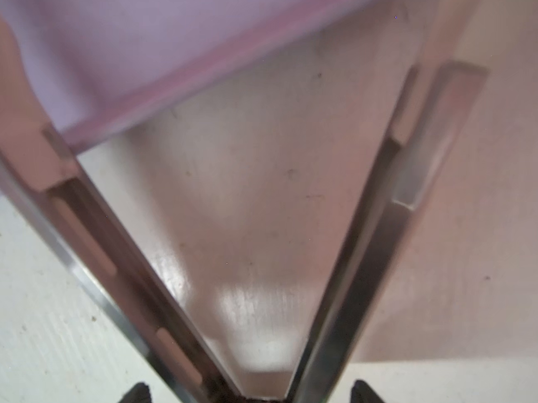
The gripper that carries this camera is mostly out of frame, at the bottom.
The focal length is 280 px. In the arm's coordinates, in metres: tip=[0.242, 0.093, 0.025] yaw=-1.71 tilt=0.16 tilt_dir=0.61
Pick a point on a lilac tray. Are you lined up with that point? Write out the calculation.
Lilac tray: pixel (120, 52)
Where the gripper would land: (261, 353)
Gap right in the picture ≈ -0.039 m
Gap up in the picture ≈ 0.099 m
Picture right, in the arm's axes = (cos(yaw), sin(yaw)) = (cos(-1.71), sin(-1.71)) = (-0.139, -0.990)
Picture up, in the arm's axes = (-sin(yaw), cos(yaw)) = (0.990, -0.139)
Move = gap right × picture right + gap up × picture up = -0.039 × (-0.139, -0.990) + 0.099 × (0.990, -0.139) = (0.103, 0.025) m
Target = tip + move = (0.242, 0.093) + (0.103, 0.025) = (0.345, 0.118) m
Length of the move = √(0.103² + 0.025²) = 0.106 m
Lined up (within 0.02 m)? 0.106 ≥ 0.02, so no
